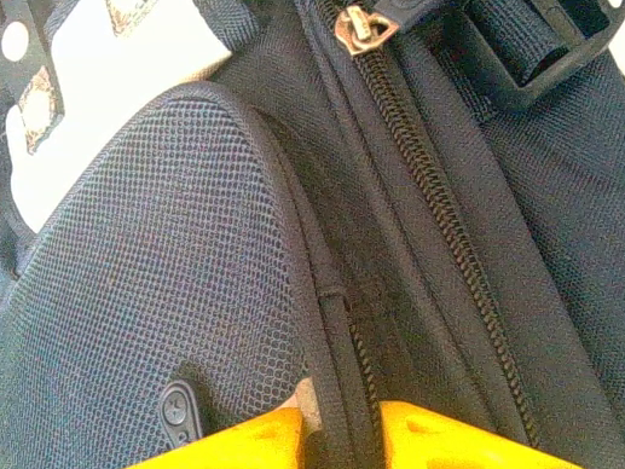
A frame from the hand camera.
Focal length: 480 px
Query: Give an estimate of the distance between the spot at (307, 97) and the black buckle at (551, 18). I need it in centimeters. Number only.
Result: 7.5
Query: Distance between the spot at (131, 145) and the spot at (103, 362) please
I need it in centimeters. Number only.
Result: 6.1
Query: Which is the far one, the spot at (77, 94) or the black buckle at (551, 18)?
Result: spot at (77, 94)
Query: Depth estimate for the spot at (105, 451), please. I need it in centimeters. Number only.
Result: 13.5
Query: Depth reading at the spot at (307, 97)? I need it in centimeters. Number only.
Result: 12.2
